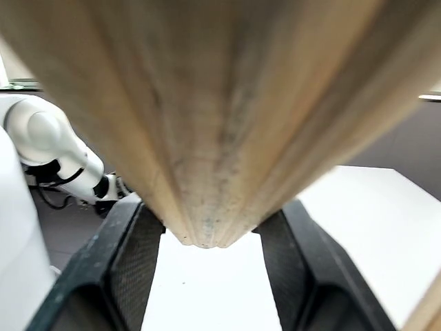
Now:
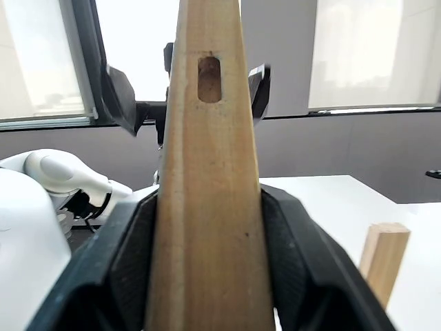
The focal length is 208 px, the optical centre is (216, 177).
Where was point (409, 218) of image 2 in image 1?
out of view
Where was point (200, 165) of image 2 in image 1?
moved
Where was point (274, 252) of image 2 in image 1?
on the gripper
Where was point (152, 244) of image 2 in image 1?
on the gripper
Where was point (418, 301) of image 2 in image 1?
out of view
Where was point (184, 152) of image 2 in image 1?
moved
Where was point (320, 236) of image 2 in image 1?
on the gripper
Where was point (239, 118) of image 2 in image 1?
moved
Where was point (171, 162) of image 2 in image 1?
moved
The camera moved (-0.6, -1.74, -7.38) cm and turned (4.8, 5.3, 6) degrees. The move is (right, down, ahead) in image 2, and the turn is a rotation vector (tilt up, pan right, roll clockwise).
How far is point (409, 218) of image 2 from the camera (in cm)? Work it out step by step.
In image 1: out of view, so can't triangulate
Depth ≈ 60.0 cm
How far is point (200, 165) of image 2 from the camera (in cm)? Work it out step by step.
In image 1: it moved, so can't triangulate
Depth ≈ 8.4 cm
